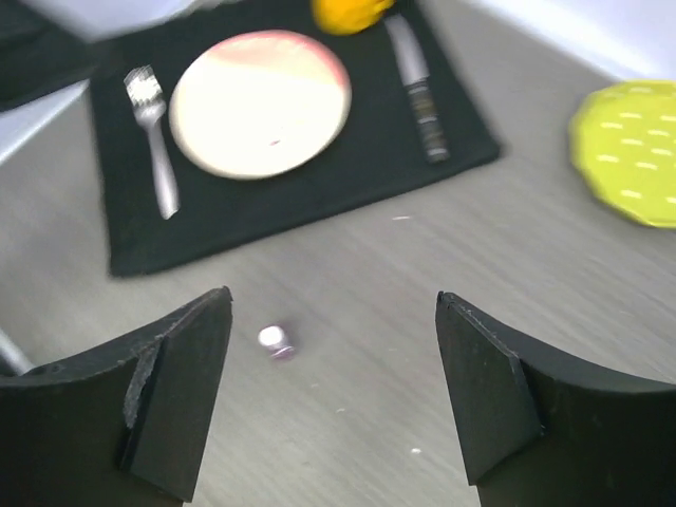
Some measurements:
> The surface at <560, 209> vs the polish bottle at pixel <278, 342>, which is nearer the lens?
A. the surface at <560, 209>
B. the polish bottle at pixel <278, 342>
B. the polish bottle at pixel <278, 342>
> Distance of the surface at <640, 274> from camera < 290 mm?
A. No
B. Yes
A. No
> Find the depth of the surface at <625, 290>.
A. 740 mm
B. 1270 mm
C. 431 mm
C. 431 mm
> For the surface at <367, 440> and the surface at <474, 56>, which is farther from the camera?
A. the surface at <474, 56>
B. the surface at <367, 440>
A. the surface at <474, 56>
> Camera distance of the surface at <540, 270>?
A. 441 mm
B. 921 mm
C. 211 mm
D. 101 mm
A. 441 mm
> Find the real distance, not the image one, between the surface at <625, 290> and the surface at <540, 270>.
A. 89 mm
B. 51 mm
A. 89 mm
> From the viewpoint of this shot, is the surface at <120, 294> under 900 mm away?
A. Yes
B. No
A. Yes
